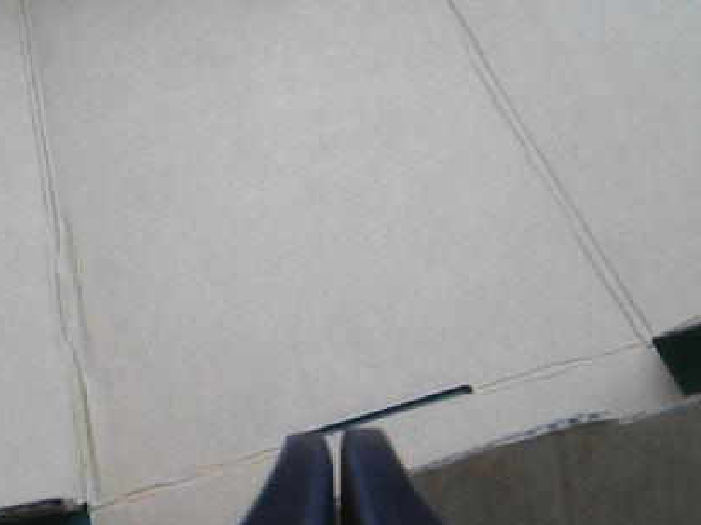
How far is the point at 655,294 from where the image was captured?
0.286m

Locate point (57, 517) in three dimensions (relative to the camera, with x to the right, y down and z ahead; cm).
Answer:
(-8.6, 7.5, 24.4)

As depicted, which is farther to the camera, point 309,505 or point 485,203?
point 485,203

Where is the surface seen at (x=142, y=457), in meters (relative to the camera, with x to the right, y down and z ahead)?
(-0.063, 0.060, 0.255)

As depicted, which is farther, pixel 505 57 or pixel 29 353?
pixel 505 57

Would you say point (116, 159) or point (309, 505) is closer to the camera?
point (309, 505)

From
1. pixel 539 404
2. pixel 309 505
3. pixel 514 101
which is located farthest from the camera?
pixel 514 101

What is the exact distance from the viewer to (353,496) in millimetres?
96

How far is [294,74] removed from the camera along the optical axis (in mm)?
352

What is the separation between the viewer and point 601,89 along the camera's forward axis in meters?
0.342

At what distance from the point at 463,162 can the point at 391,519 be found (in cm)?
24.3

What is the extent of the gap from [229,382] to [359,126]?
0.120 metres

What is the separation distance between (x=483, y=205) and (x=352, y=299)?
63mm

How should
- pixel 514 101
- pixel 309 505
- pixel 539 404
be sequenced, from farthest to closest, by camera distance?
pixel 514 101 → pixel 539 404 → pixel 309 505

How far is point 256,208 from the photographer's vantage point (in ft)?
1.020

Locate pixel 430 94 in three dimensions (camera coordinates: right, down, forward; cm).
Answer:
(3.2, -6.8, 34.3)

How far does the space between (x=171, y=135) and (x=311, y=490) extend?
10.13 inches

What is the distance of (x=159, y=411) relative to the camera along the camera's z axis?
264mm

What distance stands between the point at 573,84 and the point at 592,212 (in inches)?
2.58

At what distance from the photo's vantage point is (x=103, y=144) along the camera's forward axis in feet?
1.087

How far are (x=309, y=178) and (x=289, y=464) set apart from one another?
223mm

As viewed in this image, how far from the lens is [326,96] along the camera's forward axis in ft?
1.129

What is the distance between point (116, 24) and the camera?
0.373 meters
